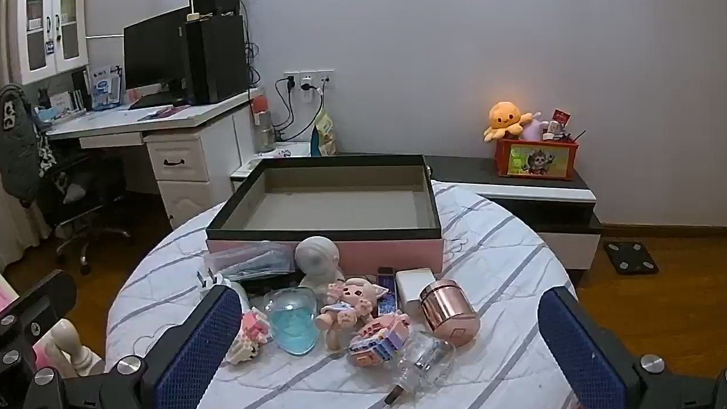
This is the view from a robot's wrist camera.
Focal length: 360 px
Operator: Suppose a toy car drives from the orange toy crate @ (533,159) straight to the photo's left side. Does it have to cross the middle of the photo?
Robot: Yes
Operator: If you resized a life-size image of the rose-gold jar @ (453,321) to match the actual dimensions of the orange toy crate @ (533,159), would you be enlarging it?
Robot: Yes
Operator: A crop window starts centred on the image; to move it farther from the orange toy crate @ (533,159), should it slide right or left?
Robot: Left
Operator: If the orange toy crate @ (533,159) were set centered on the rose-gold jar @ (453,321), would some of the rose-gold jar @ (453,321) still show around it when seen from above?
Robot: No
